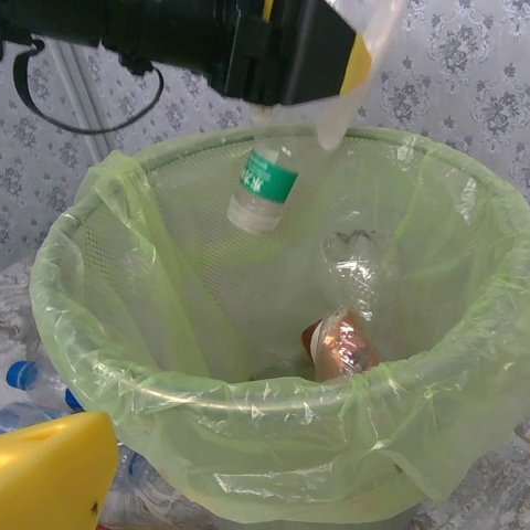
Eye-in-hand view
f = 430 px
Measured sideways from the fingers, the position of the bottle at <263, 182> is 4.1 centimeters to the left.
